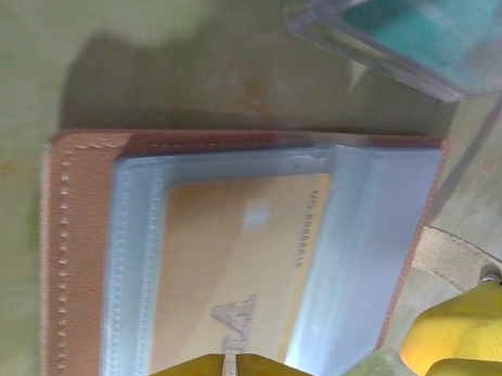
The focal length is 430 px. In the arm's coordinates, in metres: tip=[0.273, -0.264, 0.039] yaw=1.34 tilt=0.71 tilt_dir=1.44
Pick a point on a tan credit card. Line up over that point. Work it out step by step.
Tan credit card: at (226, 271)
Where the gripper would land: (187, 312)
Gap right in the image ≈ 0.012 m
Gap up in the image ≈ 0.008 m
Image right, in the arm's axes = (cos(yaw), sin(yaw)) = (cos(1.34), sin(1.34)) = (0.229, 0.973)
Image up, in the arm's axes = (-sin(yaw), cos(yaw)) = (-0.973, 0.229)
Move = gap right * image right + gap up * image up = 0.012 * (0.229, 0.973) + 0.008 * (-0.973, 0.229) = (-0.005, 0.014) m
Target = tip + move = (0.273, -0.264) + (-0.005, 0.014) = (0.268, -0.250) m
Length of the move = sqrt((-0.005)^2 + 0.014^2) = 0.015 m
Already lined up (within 0.02 m)? 0.015 < 0.02, so yes
